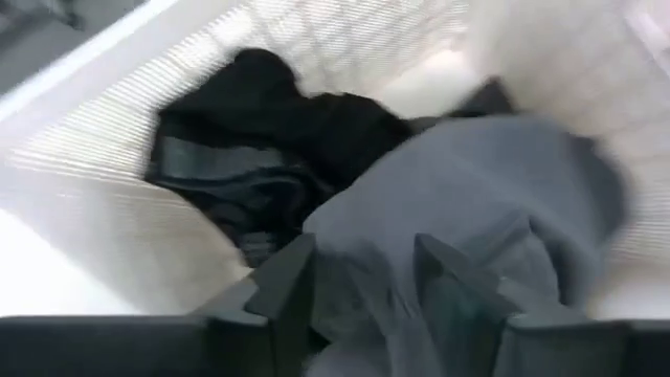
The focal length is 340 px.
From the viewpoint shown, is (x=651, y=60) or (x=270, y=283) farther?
(x=651, y=60)

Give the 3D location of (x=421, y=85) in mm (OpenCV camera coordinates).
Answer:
(89, -113, 360)

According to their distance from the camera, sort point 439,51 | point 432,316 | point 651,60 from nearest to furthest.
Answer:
point 432,316 → point 651,60 → point 439,51

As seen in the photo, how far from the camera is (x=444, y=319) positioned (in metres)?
0.082

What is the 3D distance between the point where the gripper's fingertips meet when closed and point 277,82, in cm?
16.3

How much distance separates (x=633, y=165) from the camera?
23.3 centimetres

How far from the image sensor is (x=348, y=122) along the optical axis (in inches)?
9.86

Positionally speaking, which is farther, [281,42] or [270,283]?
[281,42]

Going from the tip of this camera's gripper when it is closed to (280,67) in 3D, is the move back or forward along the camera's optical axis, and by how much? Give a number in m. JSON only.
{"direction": "forward", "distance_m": 0.123}

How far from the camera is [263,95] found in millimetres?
230

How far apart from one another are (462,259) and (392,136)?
7.20 inches

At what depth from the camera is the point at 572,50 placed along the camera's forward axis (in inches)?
9.02

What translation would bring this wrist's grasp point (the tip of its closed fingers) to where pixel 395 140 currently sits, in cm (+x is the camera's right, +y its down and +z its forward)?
(3.4, -5.8, 14.9)

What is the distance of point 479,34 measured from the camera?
31.0cm

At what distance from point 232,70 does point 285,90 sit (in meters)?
0.037

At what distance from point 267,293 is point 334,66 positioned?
0.837ft

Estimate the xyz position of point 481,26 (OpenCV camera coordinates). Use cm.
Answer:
(12.9, -14.8, 30.2)

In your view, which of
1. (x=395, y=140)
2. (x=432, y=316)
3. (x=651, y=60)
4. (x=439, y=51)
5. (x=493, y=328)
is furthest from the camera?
(x=439, y=51)

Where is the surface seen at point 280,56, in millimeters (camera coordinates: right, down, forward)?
(-40, -95, 236)

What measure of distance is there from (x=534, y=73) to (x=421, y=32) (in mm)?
102

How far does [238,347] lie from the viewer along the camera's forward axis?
41mm

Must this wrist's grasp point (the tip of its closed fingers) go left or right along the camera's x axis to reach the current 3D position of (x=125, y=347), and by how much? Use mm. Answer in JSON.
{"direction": "left", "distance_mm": 31}

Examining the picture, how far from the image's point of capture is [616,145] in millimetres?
237

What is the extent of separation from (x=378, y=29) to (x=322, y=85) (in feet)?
0.217

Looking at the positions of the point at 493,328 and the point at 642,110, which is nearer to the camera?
the point at 493,328

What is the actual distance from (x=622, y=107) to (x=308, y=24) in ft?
0.696

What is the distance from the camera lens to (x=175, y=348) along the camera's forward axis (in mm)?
34
